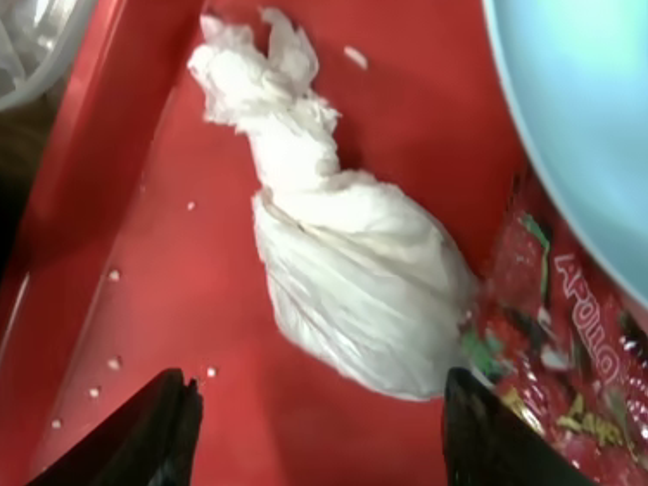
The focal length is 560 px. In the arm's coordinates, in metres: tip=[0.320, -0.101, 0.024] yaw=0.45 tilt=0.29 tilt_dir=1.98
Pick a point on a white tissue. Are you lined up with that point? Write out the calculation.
White tissue: at (337, 277)
Spot straight below the gripper: (314, 356)
Gap right in the picture ≈ 0.004 m
Gap up in the picture ≈ 0.017 m
Picture right, in the arm's axes = (cos(yaw), sin(yaw)) = (cos(0.45), sin(0.45)) = (0.900, 0.435)
Picture up, in the arm's axes = (-sin(yaw), cos(yaw)) = (-0.435, 0.900)
Move = gap right · picture right + gap up · picture up = 0.004 · (0.900, 0.435) + 0.017 · (-0.435, 0.900) = (-0.004, 0.017) m
Target = tip + move = (0.320, -0.101) + (-0.004, 0.017) = (0.316, -0.084) m
Length of the move = √((-0.004)² + 0.017²) = 0.017 m
Lined up (within 0.02 m)? 0.017 < 0.02, so yes
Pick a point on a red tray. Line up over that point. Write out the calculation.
Red tray: at (182, 113)
Spot straight below the gripper: (314, 356)
Gap right in the picture ≈ -0.028 m
Gap up in the picture ≈ 0.047 m
Picture right, in the arm's axes = (cos(yaw), sin(yaw)) = (cos(0.45), sin(0.45)) = (0.900, 0.435)
Picture up, in the arm's axes = (-sin(yaw), cos(yaw)) = (-0.435, 0.900)
Move = gap right · picture right + gap up · picture up = -0.028 · (0.900, 0.435) + 0.047 · (-0.435, 0.900) = (-0.046, 0.030) m
Target = tip + move = (0.320, -0.101) + (-0.046, 0.030) = (0.274, -0.071) m
Length of the move = √((-0.046)² + 0.030²) = 0.055 m
Lined up before the move (within 0.02 m)? 0.055 ≥ 0.02, so no
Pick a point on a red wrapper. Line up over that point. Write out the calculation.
Red wrapper: at (579, 381)
Spot straight below the gripper: (314, 356)
Gap right in the picture ≈ 0.055 m
Gap up in the picture ≈ -0.006 m
Picture right, in the arm's axes = (cos(yaw), sin(yaw)) = (cos(0.45), sin(0.45)) = (0.900, 0.435)
Picture up, in the arm's axes = (-sin(yaw), cos(yaw)) = (-0.435, 0.900)
Move = gap right · picture right + gap up · picture up = 0.055 · (0.900, 0.435) + (-0.006) · (-0.435, 0.900) = (0.052, 0.019) m
Target = tip + move = (0.320, -0.101) + (0.052, 0.019) = (0.372, -0.082) m
Length of the move = √(0.052² + 0.019²) = 0.055 m
Lined up before the move (within 0.02 m)? 0.055 ≥ 0.02, so no
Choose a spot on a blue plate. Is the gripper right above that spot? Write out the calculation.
Blue plate: at (562, 147)
Spot straight below the gripper: (314, 356)
Gap right in the picture ≈ 0.048 m
Gap up in the picture ≈ 0.041 m
Picture right, in the arm's axes = (cos(yaw), sin(yaw)) = (cos(0.45), sin(0.45)) = (0.900, 0.435)
Picture up, in the arm's axes = (-sin(yaw), cos(yaw)) = (-0.435, 0.900)
Move = gap right · picture right + gap up · picture up = 0.048 · (0.900, 0.435) + 0.041 · (-0.435, 0.900) = (0.025, 0.058) m
Target = tip + move = (0.320, -0.101) + (0.025, 0.058) = (0.345, -0.043) m
Length of the move = √(0.025² + 0.058²) = 0.063 m
Lined up (within 0.02 m)? 0.063 ≥ 0.02, so no
